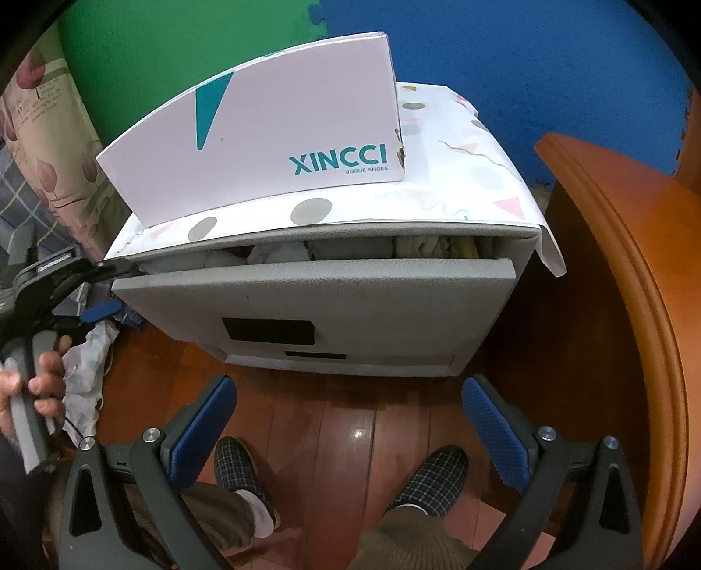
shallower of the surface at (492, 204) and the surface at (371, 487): surface at (492, 204)
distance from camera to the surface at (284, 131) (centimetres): 17.7
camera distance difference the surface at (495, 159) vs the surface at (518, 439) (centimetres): 15.4
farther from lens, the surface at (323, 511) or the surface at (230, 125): surface at (323, 511)
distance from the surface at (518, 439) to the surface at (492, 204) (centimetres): 18.1
